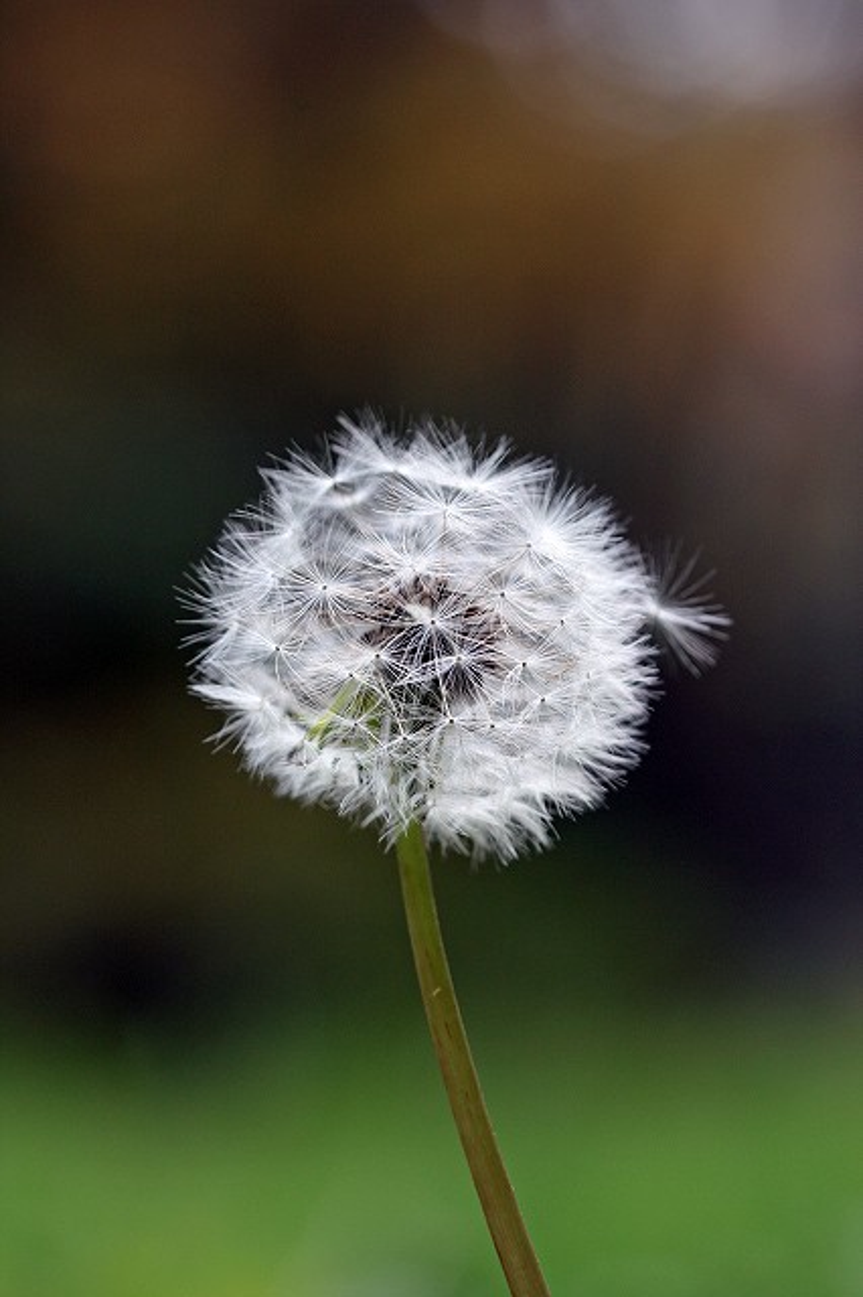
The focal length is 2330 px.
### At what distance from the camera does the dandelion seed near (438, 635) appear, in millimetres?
203 millimetres.

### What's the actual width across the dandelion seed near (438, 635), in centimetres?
Something like 3.8 centimetres.

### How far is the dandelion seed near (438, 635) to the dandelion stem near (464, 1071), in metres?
Straight line: 0.044 metres.

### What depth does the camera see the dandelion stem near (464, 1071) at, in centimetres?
The camera is 17.5 centimetres from the dandelion stem near (464, 1071).

